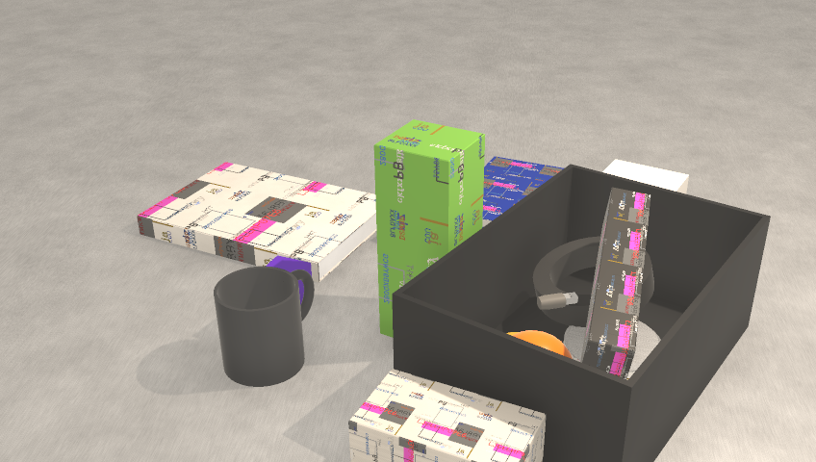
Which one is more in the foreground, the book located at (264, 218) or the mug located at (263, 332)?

the mug

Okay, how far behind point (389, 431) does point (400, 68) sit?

approx. 93.1 centimeters

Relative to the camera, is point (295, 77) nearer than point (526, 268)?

no

